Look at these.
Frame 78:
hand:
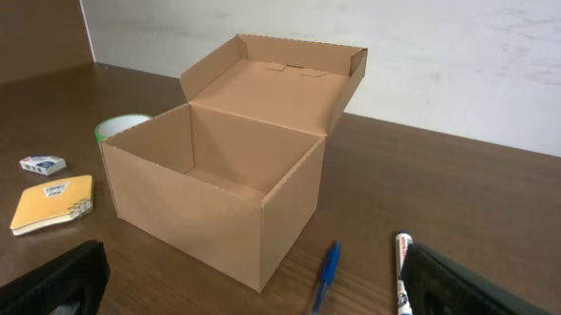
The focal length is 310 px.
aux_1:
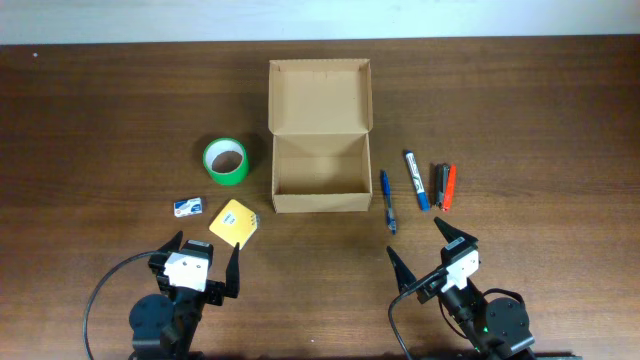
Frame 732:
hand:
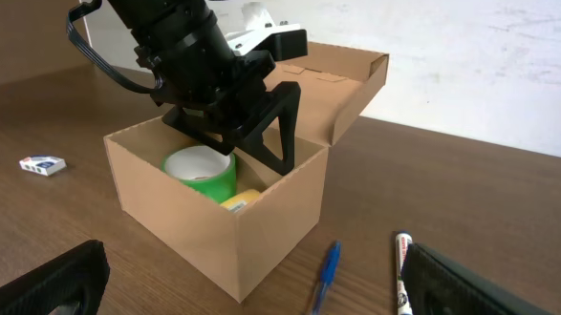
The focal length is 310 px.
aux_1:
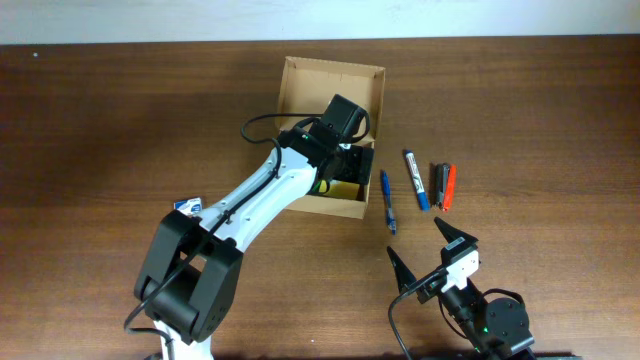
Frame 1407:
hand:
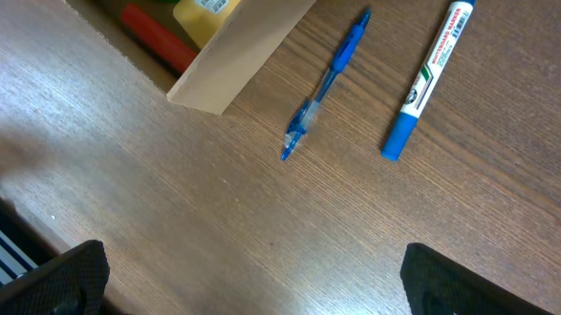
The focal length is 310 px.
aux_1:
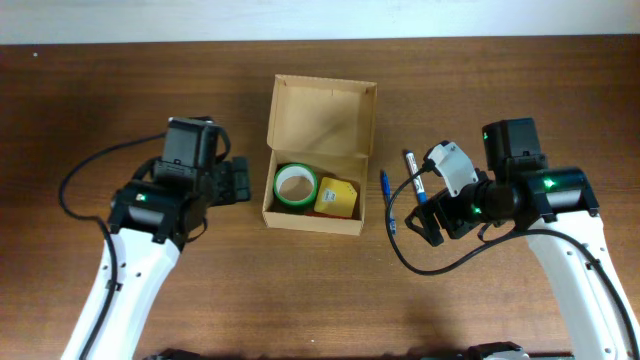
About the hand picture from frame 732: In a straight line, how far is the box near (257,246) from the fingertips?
173 mm
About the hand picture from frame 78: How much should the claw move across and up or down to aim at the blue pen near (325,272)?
64 mm to the right / 160 mm down
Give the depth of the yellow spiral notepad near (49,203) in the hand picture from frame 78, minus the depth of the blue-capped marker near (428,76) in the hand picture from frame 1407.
120 mm
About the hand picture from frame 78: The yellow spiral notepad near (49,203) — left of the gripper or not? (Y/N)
Y
